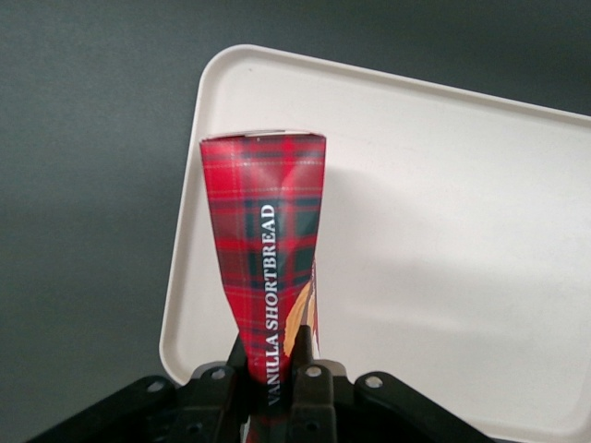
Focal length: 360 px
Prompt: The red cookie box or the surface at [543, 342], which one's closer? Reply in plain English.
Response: The red cookie box is closest.

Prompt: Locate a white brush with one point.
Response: I can't tell, because I don't see any white brush.

